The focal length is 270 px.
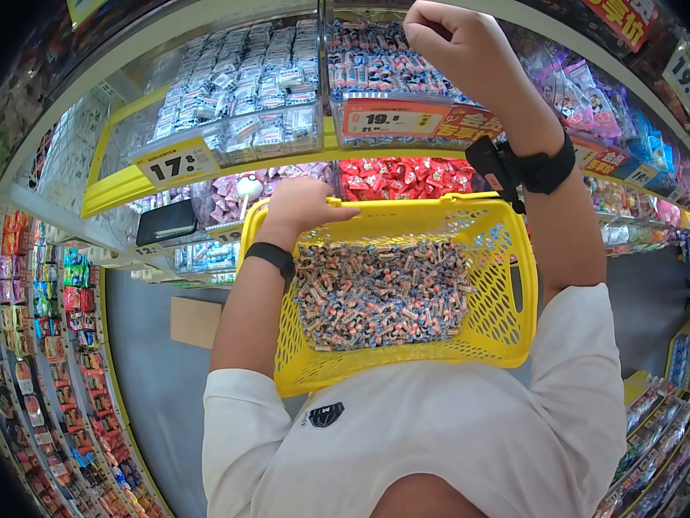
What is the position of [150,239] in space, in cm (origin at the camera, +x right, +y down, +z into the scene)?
(-49.4, -5.4, 53.7)

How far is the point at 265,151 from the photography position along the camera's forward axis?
0.923ft

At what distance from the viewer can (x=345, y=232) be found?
49.1 centimetres

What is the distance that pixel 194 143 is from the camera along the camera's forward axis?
21.6 centimetres

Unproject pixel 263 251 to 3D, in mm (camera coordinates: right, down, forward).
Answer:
(-105, -10, 333)

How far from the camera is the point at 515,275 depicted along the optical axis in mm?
421

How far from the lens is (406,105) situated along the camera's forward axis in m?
0.206

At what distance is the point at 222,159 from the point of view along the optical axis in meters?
0.280

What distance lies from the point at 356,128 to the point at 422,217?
24.3cm

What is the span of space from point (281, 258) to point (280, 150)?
135 mm

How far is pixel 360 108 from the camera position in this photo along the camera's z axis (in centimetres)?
21.0

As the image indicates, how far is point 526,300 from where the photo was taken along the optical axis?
15.22 inches

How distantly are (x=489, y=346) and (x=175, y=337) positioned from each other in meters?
1.605

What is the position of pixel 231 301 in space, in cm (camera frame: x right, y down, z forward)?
(-13.6, 4.9, 29.3)

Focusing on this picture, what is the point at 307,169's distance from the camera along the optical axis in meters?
0.452
